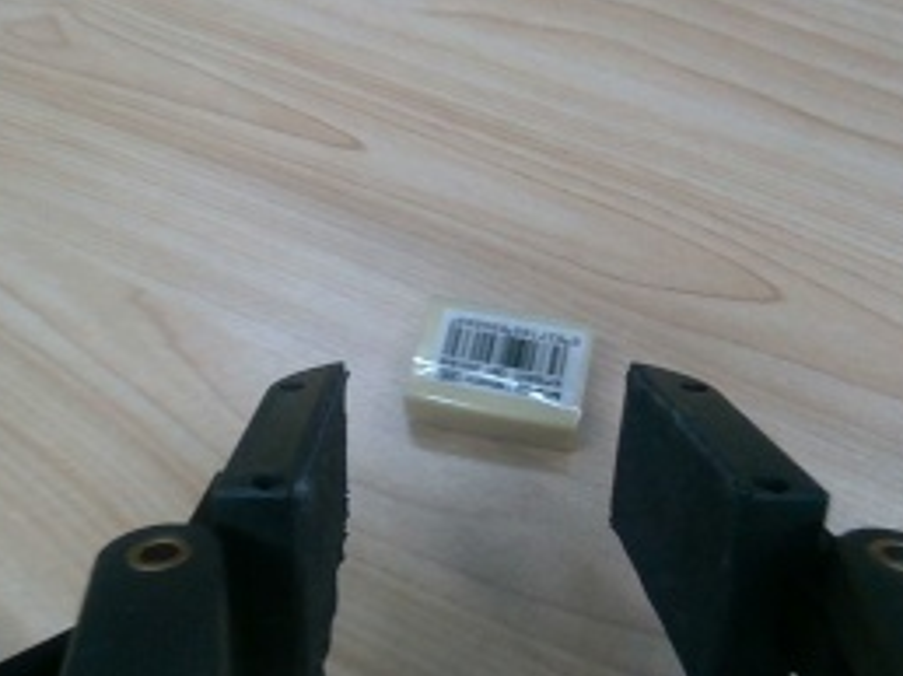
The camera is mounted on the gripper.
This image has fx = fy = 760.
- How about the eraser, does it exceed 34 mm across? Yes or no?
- No.
